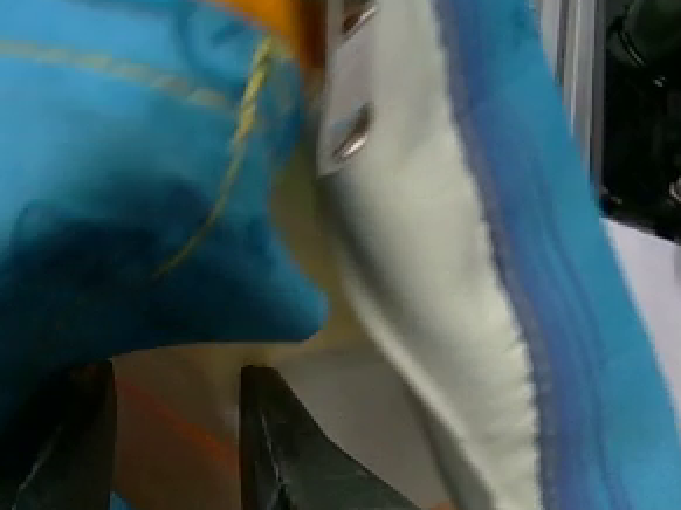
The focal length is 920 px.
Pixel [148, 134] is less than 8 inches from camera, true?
yes
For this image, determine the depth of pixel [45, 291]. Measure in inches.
The depth is 3.3 inches.
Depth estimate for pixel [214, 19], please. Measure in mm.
Maybe 82 millimetres.
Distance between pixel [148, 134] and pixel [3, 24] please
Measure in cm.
They're about 1.7 centimetres apart.
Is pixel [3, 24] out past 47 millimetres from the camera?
yes
